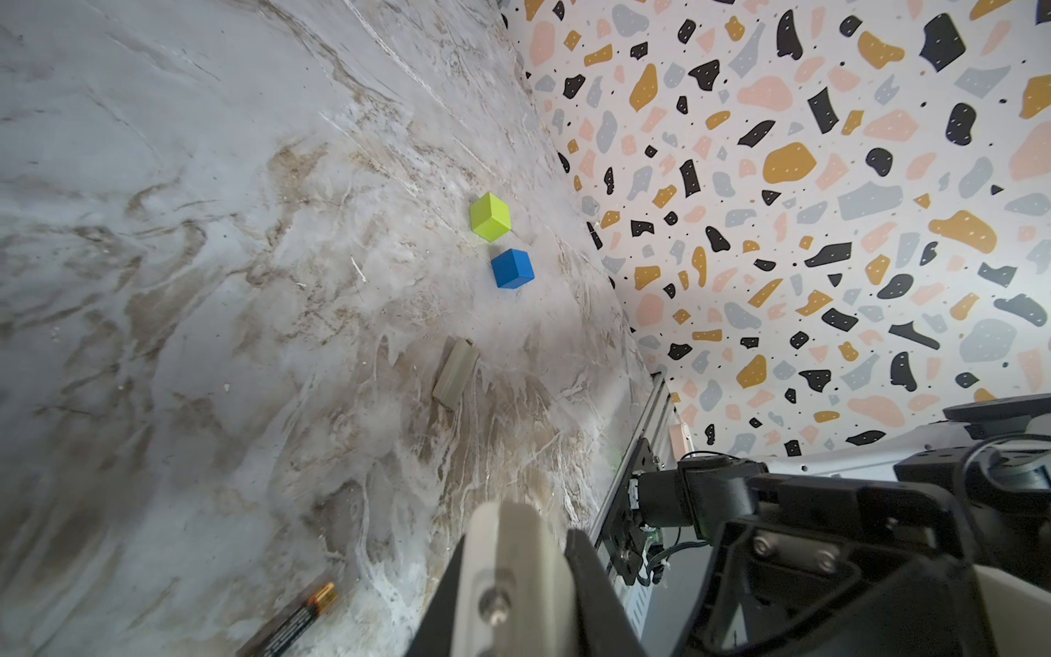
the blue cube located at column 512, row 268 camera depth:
38 centimetres
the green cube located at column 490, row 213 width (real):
4 centimetres
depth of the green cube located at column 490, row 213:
37 centimetres
